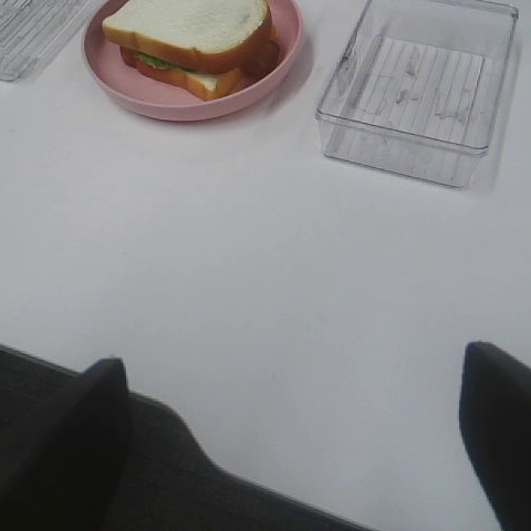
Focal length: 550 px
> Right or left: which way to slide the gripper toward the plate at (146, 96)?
left
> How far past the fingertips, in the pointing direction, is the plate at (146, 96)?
about 421 mm
